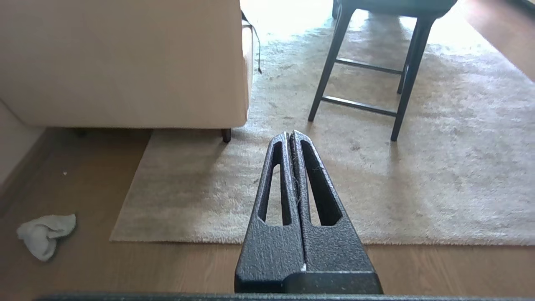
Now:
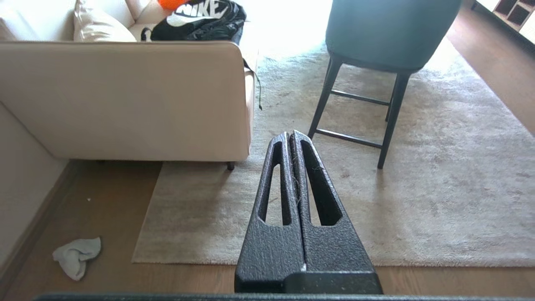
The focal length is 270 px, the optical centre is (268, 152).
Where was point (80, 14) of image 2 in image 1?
out of view
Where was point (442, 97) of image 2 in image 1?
[457, 70]
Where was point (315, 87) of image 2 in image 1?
[320, 60]
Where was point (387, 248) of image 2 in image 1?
[406, 225]
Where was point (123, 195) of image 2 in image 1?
[104, 168]
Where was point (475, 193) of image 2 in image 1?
[503, 166]
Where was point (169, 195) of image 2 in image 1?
[157, 168]
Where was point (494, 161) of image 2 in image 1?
[521, 133]
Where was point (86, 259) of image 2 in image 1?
[57, 237]
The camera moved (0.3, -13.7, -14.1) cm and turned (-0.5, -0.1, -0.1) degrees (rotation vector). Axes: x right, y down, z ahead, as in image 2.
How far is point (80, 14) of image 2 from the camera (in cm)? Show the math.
In image 1: out of view, so can't triangulate
Estimated depth ≈ 100.4 cm
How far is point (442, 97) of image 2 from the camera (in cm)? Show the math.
In image 1: (457, 70)
Lens distortion: small
Without the rotation = (457, 70) rotated by (0.5, 0.1, 0.1) degrees = (458, 68)
Disparity in y = 68 - 97 = -29 px
Pixels from centre = 68 - 152 = -84 px
Depth = (focal length * move down - pixels from centre * move ahead) / disparity = (270 * (-13.7) - (-84) * (-14.1)) / (-29) = (-3699 - 1184.4) / (-29) = -4883.4 / (-29) = 168.4 cm
